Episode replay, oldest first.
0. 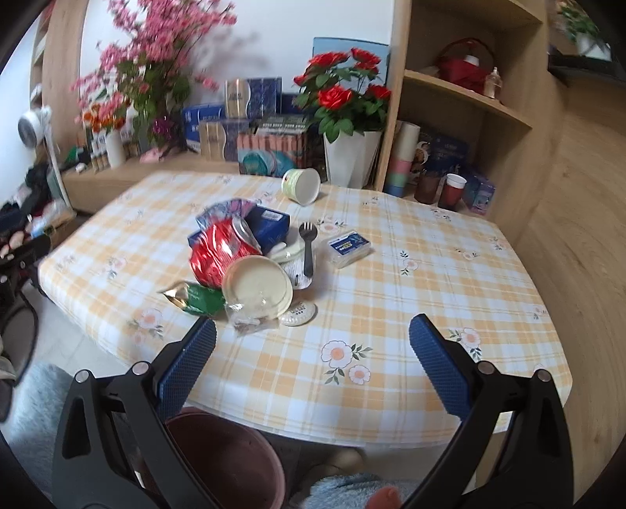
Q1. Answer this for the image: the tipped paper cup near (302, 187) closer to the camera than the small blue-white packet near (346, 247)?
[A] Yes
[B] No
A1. B

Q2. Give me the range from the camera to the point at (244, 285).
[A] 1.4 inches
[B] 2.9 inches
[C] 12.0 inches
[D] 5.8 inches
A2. C

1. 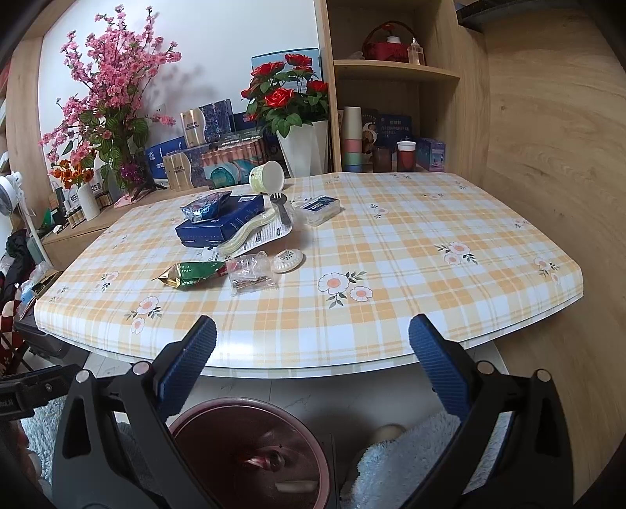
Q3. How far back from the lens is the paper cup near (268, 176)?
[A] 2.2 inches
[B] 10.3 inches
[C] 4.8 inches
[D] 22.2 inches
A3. D

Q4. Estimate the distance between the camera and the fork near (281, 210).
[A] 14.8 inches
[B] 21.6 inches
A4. A

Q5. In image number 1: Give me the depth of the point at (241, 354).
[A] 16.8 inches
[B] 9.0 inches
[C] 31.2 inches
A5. B

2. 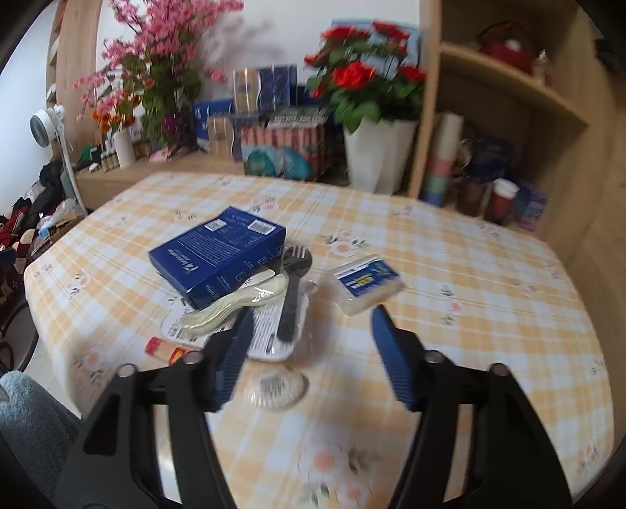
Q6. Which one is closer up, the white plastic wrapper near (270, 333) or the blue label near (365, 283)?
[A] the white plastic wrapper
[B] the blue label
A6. A

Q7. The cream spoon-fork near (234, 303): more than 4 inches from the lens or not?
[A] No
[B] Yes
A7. B

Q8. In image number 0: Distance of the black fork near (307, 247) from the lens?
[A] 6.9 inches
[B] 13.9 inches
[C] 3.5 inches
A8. B

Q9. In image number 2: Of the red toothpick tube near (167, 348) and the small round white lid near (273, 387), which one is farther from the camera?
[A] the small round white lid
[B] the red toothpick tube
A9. B

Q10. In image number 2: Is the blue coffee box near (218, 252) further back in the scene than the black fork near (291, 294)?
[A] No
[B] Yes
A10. B

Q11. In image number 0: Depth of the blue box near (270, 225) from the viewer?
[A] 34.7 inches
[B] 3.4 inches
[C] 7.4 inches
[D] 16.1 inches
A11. D

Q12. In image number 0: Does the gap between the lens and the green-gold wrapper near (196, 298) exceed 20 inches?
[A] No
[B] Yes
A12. A

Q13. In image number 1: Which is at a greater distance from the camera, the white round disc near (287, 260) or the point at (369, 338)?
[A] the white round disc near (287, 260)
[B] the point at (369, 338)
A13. A

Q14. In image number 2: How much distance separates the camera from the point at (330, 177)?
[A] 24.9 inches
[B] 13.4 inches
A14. A

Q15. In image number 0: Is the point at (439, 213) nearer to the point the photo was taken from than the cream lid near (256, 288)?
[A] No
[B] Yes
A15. A

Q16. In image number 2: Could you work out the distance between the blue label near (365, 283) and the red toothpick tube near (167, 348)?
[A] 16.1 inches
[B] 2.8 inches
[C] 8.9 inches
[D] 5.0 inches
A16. C

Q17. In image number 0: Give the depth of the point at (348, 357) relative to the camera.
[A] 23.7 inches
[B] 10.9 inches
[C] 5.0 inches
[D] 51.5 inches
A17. B

